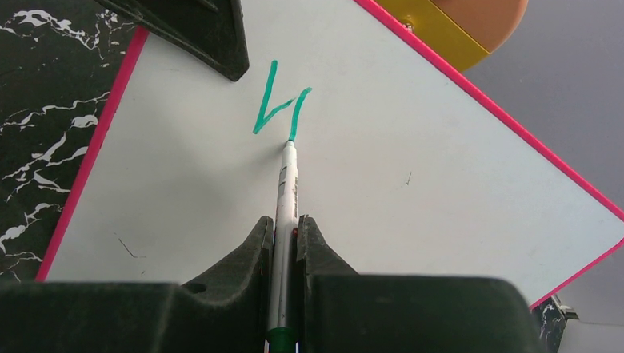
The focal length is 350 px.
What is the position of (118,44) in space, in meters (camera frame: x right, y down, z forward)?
(-0.198, -0.135, 0.350)

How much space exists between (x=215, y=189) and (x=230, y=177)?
0.042 feet

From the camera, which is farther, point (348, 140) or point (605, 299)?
point (605, 299)

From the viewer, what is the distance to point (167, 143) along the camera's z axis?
0.197m

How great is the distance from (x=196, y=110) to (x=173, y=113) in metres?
0.013

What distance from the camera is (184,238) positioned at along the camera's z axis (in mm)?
235

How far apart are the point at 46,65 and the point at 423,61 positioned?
1.072 ft

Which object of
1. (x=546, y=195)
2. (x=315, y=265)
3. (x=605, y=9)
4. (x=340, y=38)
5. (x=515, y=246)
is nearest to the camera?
(x=315, y=265)

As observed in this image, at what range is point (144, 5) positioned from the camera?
145mm

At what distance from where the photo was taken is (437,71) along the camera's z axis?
0.662ft

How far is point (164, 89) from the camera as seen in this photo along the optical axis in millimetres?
181

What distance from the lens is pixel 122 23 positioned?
35.7 cm

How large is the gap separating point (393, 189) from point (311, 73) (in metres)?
0.102

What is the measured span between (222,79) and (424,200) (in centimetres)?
16.2

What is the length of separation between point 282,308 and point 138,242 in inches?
7.00

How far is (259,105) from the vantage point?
19.4cm

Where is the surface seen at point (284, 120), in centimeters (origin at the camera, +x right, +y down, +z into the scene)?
(-1.6, -3.3, 20.2)

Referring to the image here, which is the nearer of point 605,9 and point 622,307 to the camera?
point 605,9

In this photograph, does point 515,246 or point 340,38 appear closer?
point 340,38

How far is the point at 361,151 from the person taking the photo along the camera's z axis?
222 mm

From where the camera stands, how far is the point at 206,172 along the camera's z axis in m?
0.211

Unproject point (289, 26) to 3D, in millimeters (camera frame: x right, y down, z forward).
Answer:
(-12, -75, 175)

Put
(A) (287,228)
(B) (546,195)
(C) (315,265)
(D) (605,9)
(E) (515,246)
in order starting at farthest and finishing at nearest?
(D) (605,9) → (E) (515,246) → (B) (546,195) → (A) (287,228) → (C) (315,265)
